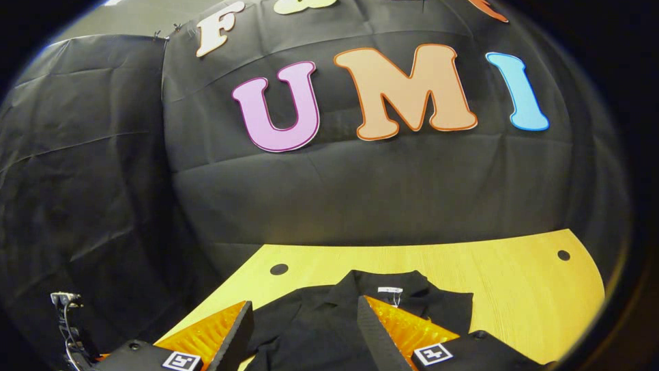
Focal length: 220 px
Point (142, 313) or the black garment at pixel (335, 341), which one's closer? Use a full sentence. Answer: When the black garment at pixel (335, 341) and point (142, 313) are compared by distance to the camera, the closer is the black garment at pixel (335, 341).
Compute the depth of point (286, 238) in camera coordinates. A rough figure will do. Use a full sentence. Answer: Measured from the camera, point (286, 238) is 81 centimetres away.
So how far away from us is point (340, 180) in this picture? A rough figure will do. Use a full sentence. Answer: Looking through the camera, point (340, 180) is about 70 centimetres away.
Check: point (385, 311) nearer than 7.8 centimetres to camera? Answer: no
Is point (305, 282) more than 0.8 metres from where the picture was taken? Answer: no
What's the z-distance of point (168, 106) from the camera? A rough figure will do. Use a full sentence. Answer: Measured from the camera, point (168, 106) is 81 centimetres away.
